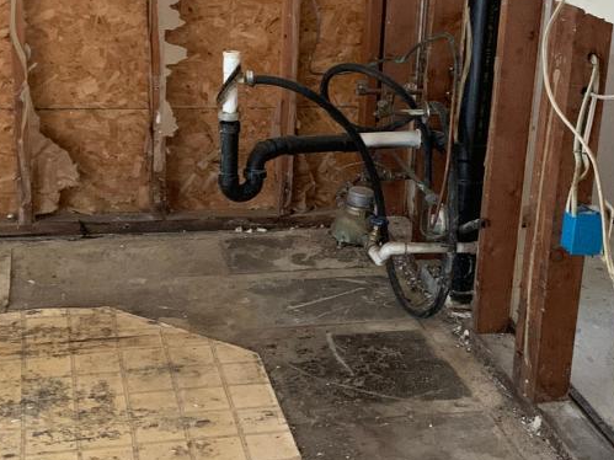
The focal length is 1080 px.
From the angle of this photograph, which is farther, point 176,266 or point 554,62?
point 176,266

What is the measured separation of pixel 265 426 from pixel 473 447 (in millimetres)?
540

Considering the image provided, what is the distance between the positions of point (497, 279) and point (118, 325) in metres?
1.18

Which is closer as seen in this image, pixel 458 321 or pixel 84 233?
pixel 458 321

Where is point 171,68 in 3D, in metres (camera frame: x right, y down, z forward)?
(-0.51, -0.61, 4.04)

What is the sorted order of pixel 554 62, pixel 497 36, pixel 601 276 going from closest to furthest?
1. pixel 554 62
2. pixel 497 36
3. pixel 601 276

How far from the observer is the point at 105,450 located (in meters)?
2.67

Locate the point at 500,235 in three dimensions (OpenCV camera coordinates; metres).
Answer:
(0.58, 0.02, 3.25)

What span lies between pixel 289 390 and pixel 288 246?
3.72 ft

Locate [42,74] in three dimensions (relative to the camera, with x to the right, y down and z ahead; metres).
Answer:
(-0.97, -0.57, 3.97)

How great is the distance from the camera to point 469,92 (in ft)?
11.0

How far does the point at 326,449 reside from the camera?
2739 mm

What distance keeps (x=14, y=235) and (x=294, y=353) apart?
1382 millimetres

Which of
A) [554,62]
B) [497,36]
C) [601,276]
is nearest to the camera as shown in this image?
[554,62]

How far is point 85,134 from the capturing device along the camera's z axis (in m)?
4.08

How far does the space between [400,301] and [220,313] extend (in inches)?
23.0

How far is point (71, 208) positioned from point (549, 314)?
6.74 ft

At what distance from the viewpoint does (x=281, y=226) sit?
4275mm

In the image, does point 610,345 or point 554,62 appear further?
point 610,345

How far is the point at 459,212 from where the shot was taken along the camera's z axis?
3.43 meters

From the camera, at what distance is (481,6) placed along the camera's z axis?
3.28 m

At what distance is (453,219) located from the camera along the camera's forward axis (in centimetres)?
337

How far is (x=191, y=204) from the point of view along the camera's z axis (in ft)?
14.1
